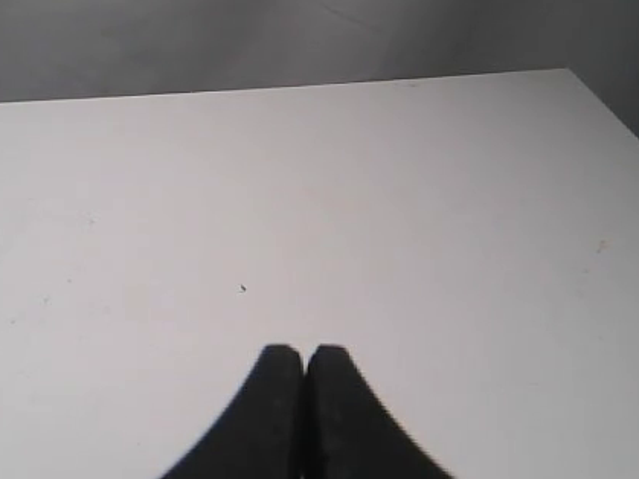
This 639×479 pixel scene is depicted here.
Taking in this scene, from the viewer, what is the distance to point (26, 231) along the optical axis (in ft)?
1.561

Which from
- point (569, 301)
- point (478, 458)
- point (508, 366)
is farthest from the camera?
point (569, 301)

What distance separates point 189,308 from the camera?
16.22 inches

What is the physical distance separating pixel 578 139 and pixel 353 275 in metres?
0.237

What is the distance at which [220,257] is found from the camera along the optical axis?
0.451 m

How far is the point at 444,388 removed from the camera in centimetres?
36.2

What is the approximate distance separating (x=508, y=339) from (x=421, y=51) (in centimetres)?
60.8

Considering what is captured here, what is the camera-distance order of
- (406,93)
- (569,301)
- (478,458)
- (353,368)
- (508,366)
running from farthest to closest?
(406,93)
(569,301)
(508,366)
(478,458)
(353,368)

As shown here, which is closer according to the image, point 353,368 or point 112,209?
point 353,368

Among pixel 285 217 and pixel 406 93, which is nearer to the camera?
pixel 285 217

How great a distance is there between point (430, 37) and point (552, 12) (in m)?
0.154

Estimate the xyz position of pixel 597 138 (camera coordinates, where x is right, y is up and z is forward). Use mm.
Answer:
(206, 76, 569)

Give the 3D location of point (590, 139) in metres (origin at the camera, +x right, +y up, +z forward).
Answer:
(0.201, 0.074, 0.567)

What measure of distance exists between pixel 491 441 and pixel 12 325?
0.829 ft

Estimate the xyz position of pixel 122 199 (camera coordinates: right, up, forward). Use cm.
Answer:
(-13.3, 2.7, 50.6)

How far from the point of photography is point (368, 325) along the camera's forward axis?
1.310 feet

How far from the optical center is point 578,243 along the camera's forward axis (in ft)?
1.506

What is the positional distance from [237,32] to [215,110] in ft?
0.945

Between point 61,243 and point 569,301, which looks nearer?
point 569,301

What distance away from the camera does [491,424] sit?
0.344 metres

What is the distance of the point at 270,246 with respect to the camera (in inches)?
18.09

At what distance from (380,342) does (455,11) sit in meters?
0.627

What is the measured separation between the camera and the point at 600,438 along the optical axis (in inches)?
13.31
